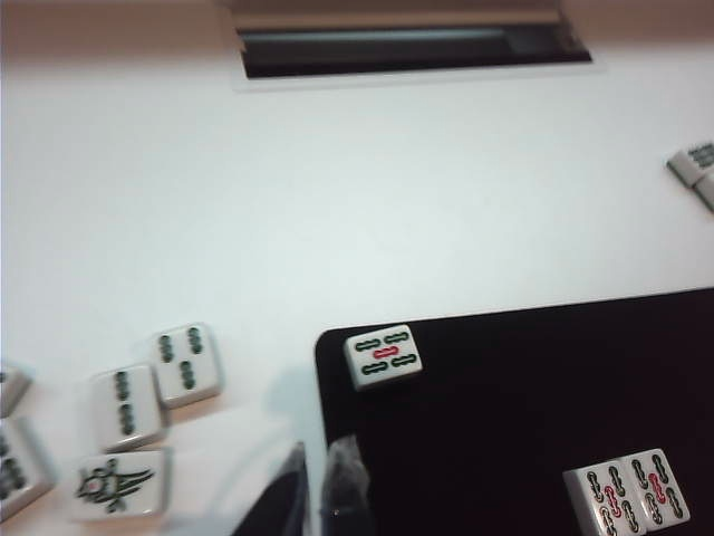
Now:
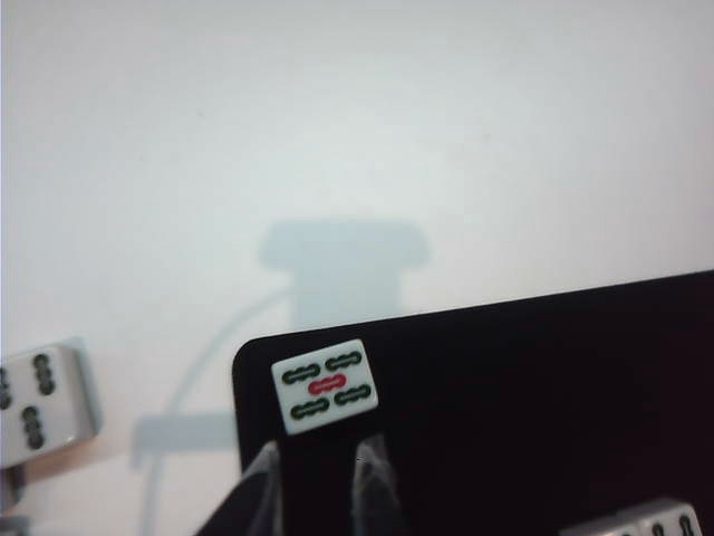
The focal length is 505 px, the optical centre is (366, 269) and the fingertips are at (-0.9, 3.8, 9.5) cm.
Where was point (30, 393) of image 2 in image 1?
[185, 352]
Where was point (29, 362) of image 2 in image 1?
[185, 332]
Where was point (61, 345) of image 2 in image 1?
[203, 325]
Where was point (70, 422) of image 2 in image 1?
[212, 373]
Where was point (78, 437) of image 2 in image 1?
[217, 383]
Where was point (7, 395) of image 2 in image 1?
[170, 353]
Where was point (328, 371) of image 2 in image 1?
[386, 344]
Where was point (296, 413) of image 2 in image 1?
[365, 370]
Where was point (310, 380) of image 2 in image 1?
[374, 349]
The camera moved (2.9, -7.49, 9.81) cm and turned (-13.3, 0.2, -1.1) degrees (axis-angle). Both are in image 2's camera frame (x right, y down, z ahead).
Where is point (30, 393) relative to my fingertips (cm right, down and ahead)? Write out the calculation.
Match in image 1: (185, 352)
Lens distortion: small
With the camera's turn undone = (185, 352) rotated by (13.3, -0.2, 1.1) degrees = (184, 231)
Disparity in y = 231 - 393 = -162 px
Pixels from centre = 231 - 269 = -38 px
Depth = (focal length * move down - pixels from centre * move ahead) / disparity = (505 * (-7.49) - (-38) * 9.81) / (-162) = (-3782.45 - (-372.78)) / (-162) = -3409.67 / (-162) = 21.0 cm
Right of the camera = (x - centre x) * depth / focal length = (30 - 366) * 21.0 / 505 = -14.0 cm
Down from the camera = (y - centre y) * depth / focal length = (393 - 269) * 21.0 / 505 = 5.2 cm
Offset = (right, down, depth) - fingertips = (-14.0, 5.2, 21.0) - (-0.9, 3.8, 9.5) = (-13.1, 1.4, 11.5) cm
Between the fingers? no
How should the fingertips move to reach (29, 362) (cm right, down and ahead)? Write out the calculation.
Match in image 1: (185, 332)
Lens distortion: small
With the camera's turn undone = (185, 332) rotated by (13.3, -0.2, 1.1) degrees = (183, 211)
Disparity in x = 183 - 29 = 154 px
Pixels from centre = 183 - 366 = -183 px
Depth = (focal length * move right - pixels from centre * move ahead) / disparity = (505 * 2.9 - (-183) * 9.81) / 154 = (1464.5 - (-1795.23)) / 154 = 3259.73 / 154 = 21.2 cm
Right of the camera = (x - centre x) * depth / focal length = (29 - 366) * 21.2 / 505 = -14.1 cm
Down from the camera = (y - centre y) * depth / focal length = (362 - 269) * 21.2 / 505 = 3.9 cm
Offset = (right, down, depth) - fingertips = (-14.1, 3.9, 21.2) - (-0.9, 3.8, 9.5) = (-13.2, 0.1, 11.7) cm
Between the fingers? no
